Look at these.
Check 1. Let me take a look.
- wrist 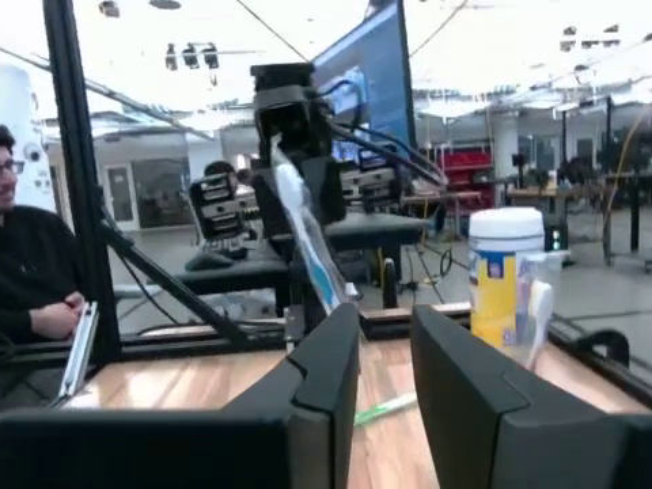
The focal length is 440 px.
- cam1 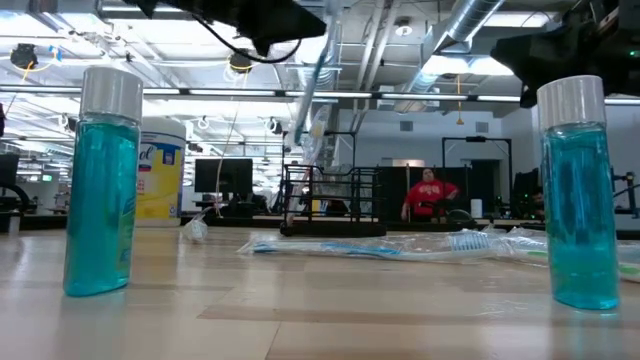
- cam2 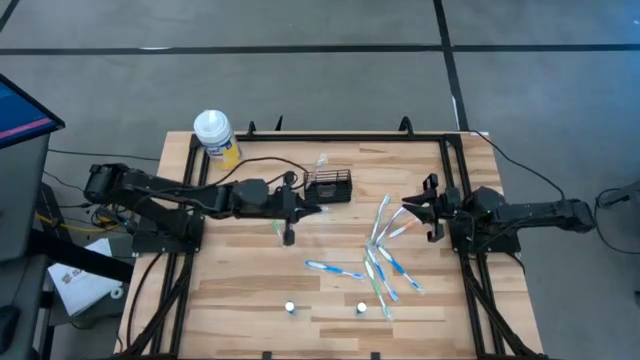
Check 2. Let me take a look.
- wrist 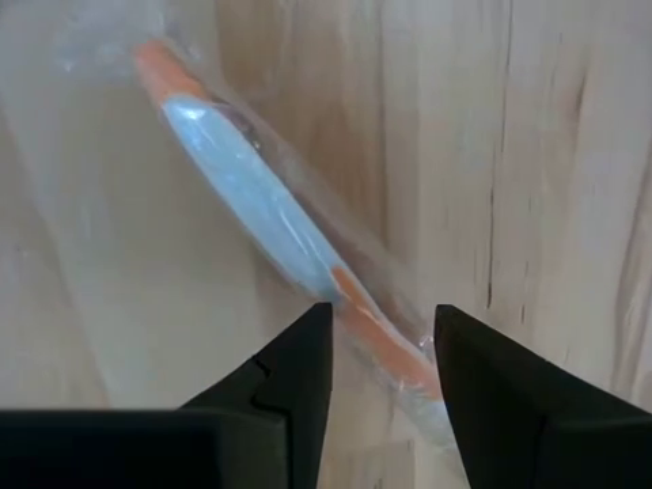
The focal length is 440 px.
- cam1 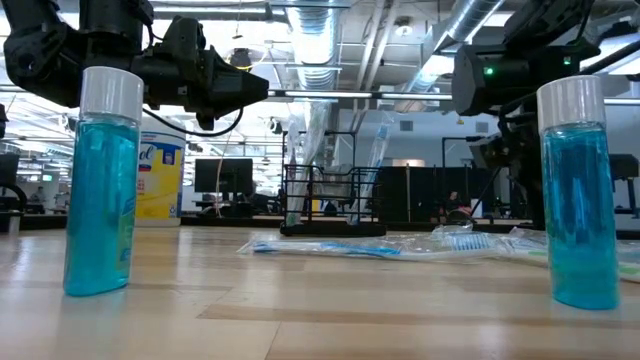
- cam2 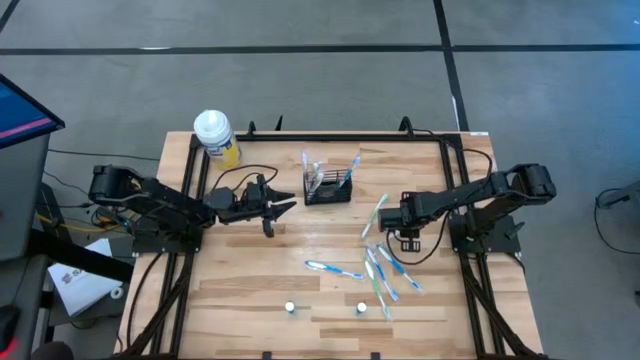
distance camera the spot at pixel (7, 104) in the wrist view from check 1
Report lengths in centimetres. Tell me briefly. 403.3 cm from the camera.
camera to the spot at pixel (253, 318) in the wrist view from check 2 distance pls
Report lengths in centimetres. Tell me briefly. 12.0 cm from the camera.
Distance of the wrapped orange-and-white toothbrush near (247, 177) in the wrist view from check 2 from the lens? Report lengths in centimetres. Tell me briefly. Roughly 10.2 cm.
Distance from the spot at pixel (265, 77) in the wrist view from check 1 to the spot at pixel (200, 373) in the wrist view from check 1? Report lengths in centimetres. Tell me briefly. I get 46.1 cm.
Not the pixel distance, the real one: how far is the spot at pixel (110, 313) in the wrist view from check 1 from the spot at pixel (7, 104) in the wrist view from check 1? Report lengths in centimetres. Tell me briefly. Looks like 434.0 cm.
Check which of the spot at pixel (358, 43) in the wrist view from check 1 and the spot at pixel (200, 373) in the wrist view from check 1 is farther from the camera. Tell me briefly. The more distant is the spot at pixel (358, 43) in the wrist view from check 1.
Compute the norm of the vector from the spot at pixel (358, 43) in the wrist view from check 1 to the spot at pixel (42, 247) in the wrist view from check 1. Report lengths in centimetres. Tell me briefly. It's about 107.0 cm.
